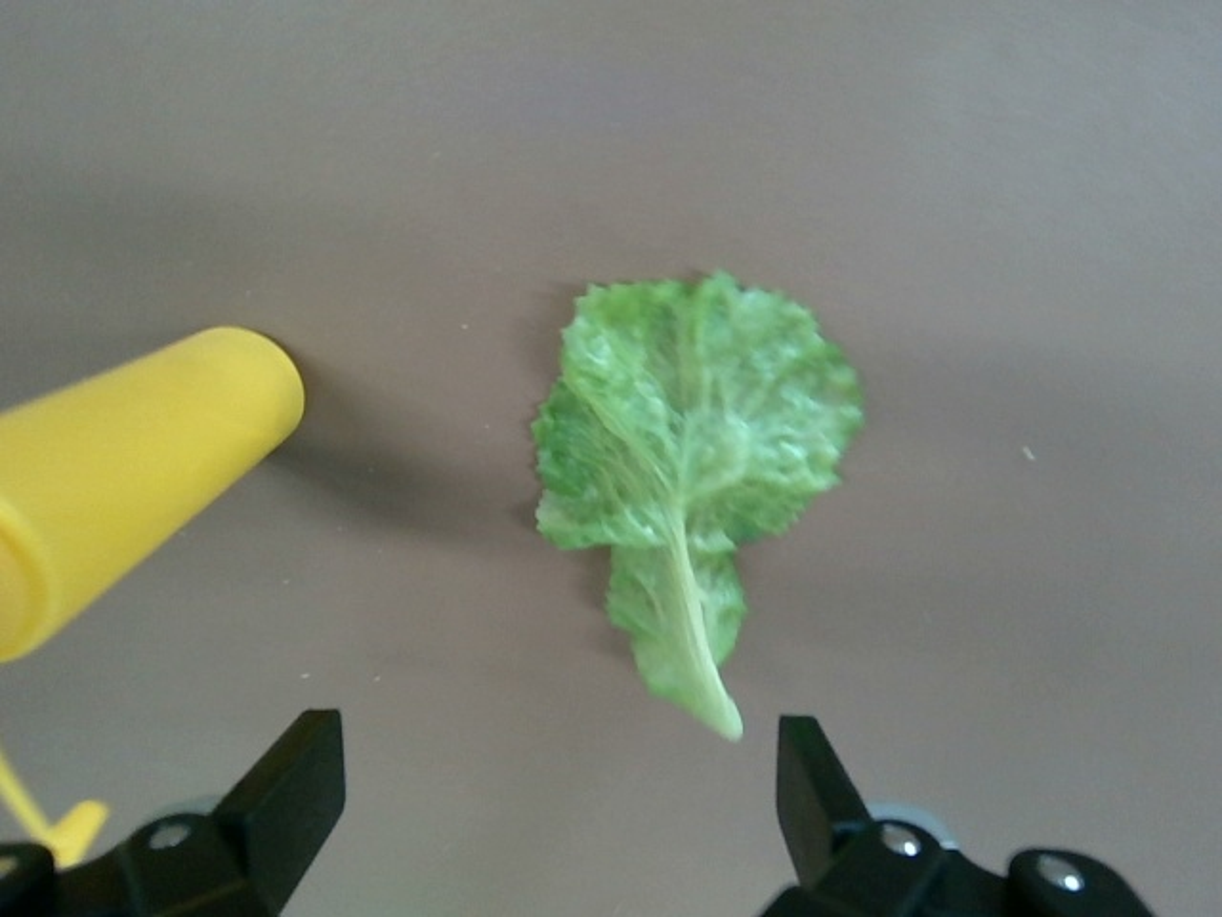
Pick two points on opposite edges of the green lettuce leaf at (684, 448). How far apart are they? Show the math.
True span ≈ 13.5 cm
Opposite edges: (617, 625), (746, 290)
Apparent span = √((746 − 617)² + (625 − 290)²) = 359 px
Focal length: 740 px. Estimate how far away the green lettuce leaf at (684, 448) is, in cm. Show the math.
Depth = focal length × true span ÷ apparent span = 740 × 13.5 ÷ 359 = 27.8 cm
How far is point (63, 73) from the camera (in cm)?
23.3
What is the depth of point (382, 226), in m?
0.25
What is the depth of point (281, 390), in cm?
25.4
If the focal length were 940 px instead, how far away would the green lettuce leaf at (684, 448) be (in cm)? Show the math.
Depth = focal length × true span ÷ apparent span = 940 × 13.5 ÷ 359 = 35.3 cm
